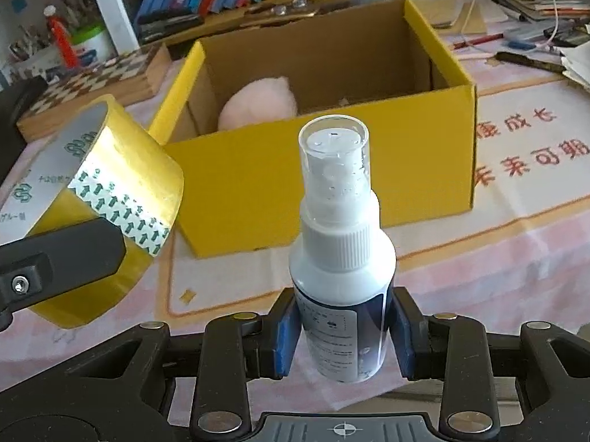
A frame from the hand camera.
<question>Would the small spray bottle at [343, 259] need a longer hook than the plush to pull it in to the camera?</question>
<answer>No.</answer>
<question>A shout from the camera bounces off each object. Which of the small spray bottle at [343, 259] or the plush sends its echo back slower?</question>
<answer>The plush.</answer>
